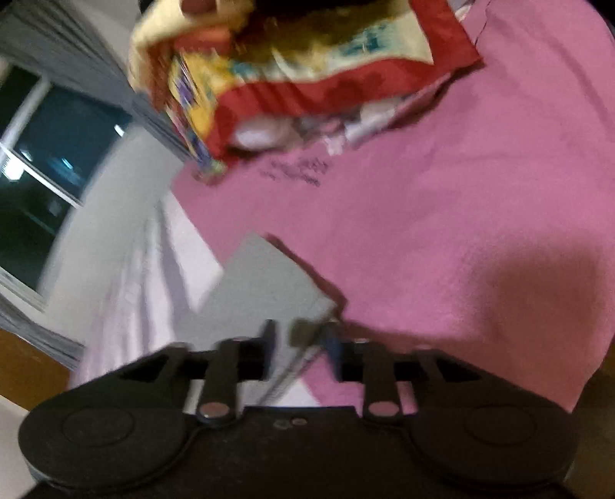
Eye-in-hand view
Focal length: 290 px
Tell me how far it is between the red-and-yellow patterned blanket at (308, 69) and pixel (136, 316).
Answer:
Around 0.575 m
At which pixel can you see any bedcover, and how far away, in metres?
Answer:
(442, 215), 0.161 m
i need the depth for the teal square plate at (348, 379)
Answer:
I can't spot any teal square plate.
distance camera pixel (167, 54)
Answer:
Around 0.335 m
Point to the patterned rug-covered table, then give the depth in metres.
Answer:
I can't find the patterned rug-covered table in this picture.
